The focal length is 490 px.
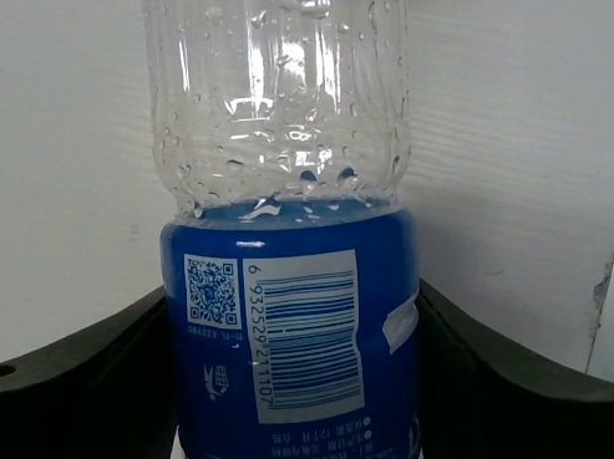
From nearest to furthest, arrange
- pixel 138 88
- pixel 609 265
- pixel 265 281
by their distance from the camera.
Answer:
pixel 265 281 → pixel 609 265 → pixel 138 88

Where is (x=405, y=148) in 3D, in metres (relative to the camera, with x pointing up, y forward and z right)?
(0.028, 0.165, 0.033)

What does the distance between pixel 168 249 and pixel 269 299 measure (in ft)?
0.090

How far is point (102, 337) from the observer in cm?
9.3

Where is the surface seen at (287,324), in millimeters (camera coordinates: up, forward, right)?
(-19, 97, -4)

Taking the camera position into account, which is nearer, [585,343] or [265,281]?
[265,281]

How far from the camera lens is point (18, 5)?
199 millimetres

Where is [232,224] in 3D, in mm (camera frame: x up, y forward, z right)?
(1, 101, -15)

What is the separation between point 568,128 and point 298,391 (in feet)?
0.423

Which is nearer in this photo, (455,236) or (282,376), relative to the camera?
(282,376)

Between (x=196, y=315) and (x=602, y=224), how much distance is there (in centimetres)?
13.8

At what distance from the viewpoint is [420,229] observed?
0.173 m

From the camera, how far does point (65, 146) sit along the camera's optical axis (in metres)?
0.198

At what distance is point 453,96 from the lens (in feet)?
0.551

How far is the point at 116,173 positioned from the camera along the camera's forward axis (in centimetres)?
19.4

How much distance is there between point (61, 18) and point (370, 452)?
0.195 m

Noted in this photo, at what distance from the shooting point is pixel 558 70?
6.33 inches

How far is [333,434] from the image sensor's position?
0.327 feet

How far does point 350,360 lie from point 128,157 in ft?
0.439

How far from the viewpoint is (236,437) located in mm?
100

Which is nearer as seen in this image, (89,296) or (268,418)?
(268,418)

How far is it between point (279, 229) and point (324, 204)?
0.047 ft

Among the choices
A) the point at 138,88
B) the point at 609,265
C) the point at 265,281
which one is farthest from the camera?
the point at 138,88
